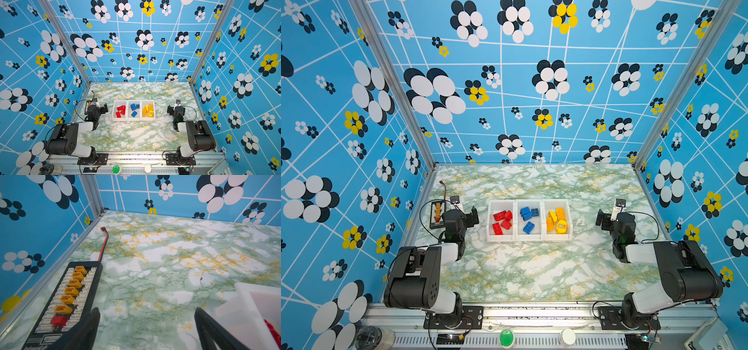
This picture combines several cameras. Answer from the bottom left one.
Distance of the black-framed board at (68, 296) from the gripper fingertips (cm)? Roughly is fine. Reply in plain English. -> The gap from the gripper tips to the black-framed board at (68, 296) is around 15 cm.
